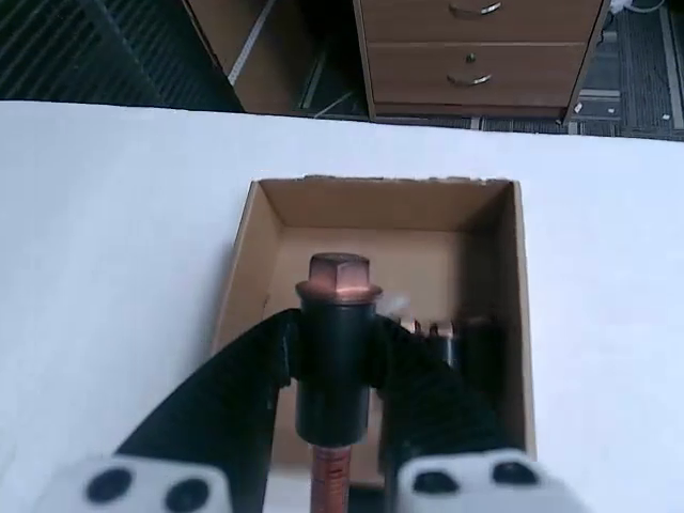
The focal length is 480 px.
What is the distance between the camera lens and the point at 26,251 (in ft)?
1.18

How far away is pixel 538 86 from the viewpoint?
3.614 feet

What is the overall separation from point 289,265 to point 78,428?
0.16 meters

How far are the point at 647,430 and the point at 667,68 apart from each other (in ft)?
4.16

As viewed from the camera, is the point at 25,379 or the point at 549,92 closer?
the point at 25,379

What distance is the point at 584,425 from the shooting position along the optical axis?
243 millimetres

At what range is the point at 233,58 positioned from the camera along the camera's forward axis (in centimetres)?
107.2

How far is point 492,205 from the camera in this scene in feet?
0.92

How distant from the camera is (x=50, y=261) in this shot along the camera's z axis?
35.2 centimetres

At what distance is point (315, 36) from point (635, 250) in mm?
1298

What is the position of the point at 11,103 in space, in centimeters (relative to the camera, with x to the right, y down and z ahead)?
(-32.5, -14.6, 45.8)

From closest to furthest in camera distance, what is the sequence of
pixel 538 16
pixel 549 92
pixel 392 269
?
1. pixel 392 269
2. pixel 538 16
3. pixel 549 92

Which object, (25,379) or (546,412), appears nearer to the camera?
(546,412)

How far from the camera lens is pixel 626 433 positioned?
238mm

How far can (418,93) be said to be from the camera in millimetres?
1196

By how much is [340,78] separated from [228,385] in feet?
4.45

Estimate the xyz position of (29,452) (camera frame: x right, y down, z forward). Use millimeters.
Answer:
(-190, 115, 282)

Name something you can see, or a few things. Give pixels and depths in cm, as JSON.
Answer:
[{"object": "sleeved bolt", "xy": [339, 389], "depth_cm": 12.9}, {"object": "cardboard box", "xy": [512, 267], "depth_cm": 24.7}]
